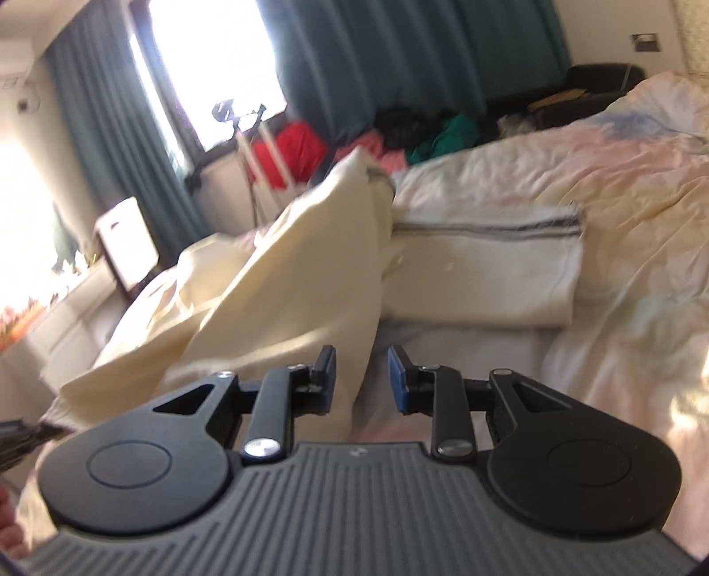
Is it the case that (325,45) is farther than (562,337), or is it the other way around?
(325,45)

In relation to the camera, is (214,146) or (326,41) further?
(214,146)

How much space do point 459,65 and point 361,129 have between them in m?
0.61

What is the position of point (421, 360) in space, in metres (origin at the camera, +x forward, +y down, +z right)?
(0.279, 0.073, 0.053)

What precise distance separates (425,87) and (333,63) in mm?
474

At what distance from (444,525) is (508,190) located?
0.56 m

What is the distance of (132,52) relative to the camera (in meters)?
1.30

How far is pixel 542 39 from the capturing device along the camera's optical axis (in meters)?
1.21

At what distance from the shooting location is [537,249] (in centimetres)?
33.2

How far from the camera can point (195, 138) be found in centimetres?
173.1

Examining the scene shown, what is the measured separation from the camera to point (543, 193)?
0.46m

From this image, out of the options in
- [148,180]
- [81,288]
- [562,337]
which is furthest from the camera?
[148,180]

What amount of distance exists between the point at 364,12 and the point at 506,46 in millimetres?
747

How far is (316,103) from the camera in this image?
147.2cm

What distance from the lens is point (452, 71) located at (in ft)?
4.51

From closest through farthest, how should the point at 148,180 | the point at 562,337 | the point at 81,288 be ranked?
the point at 562,337 → the point at 81,288 → the point at 148,180

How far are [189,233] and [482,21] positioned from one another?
6.807 feet

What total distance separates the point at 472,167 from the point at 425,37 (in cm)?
115.0

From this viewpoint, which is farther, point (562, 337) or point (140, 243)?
point (140, 243)

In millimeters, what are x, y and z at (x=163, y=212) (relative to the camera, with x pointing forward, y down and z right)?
(1771, -405, -1237)

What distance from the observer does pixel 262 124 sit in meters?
1.28

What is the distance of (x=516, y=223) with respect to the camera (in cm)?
39.0

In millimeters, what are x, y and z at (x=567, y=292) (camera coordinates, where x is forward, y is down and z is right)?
(247, 13, 179)
